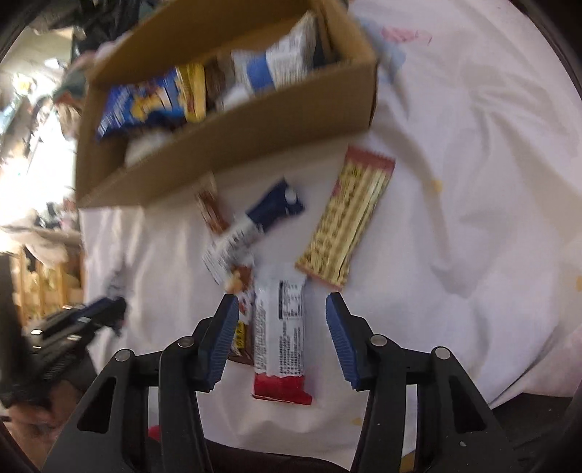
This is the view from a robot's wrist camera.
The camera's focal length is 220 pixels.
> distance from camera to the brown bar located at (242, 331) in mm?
154
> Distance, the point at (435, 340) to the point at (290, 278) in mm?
109
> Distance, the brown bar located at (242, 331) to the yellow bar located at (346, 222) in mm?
106
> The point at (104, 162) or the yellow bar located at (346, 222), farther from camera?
point at (104, 162)
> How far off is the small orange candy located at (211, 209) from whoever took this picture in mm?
188
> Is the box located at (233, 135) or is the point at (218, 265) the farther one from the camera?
point at (218, 265)
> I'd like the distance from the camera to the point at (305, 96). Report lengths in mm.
94
